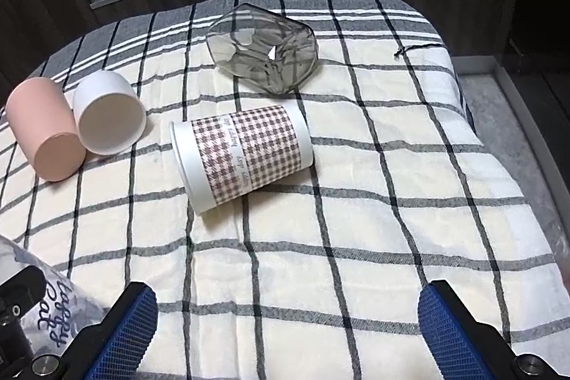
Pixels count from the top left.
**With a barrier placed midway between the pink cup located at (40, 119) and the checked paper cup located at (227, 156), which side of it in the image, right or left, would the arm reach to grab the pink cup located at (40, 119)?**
left

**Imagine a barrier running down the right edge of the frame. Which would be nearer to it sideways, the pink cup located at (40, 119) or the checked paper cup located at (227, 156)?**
the checked paper cup

